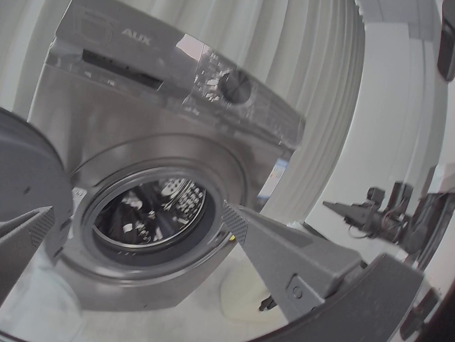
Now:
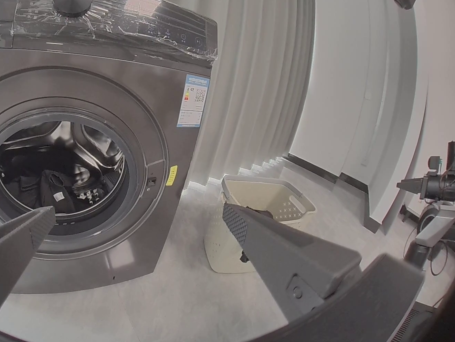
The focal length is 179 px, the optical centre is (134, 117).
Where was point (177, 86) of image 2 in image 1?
[270, 166]
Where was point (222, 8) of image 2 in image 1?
[288, 79]
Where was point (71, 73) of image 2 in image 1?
[212, 146]
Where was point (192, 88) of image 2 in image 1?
[277, 168]
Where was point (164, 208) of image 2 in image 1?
[218, 256]
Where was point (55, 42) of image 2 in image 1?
[212, 119]
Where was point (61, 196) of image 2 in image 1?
[130, 227]
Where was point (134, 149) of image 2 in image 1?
[223, 208]
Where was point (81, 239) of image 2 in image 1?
[143, 272]
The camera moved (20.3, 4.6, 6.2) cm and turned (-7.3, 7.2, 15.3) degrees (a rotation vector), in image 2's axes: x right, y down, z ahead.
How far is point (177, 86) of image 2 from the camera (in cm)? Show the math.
In image 1: (270, 166)
Lens distortion: too large to triangulate
Depth ≈ 33.6 cm
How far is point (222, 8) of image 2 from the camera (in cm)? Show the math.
In image 1: (288, 79)
Lens distortion: too large to triangulate
Depth ≈ 81.3 cm
